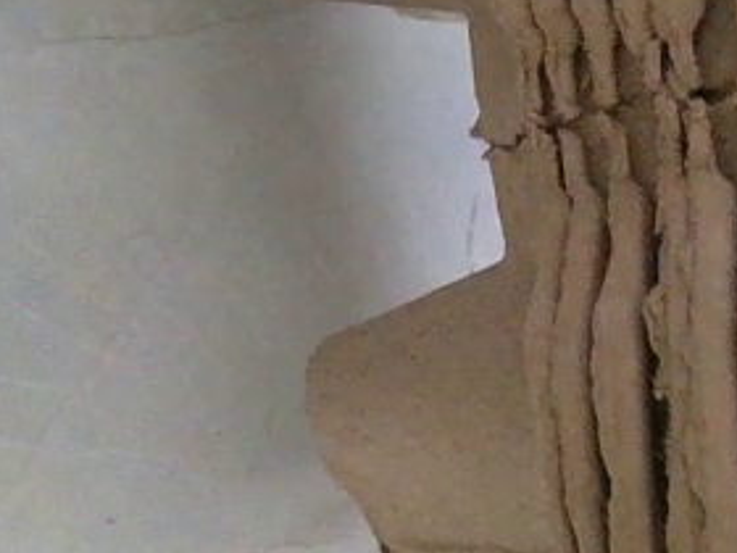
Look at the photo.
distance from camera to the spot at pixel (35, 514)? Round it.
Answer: It's about 17cm away.
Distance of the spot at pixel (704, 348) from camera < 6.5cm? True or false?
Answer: False
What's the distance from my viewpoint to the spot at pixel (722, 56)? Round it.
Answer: 10cm.
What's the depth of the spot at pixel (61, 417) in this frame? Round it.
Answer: Approximately 17cm.
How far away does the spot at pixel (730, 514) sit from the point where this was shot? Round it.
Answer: Its depth is about 10cm.
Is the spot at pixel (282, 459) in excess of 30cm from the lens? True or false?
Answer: False
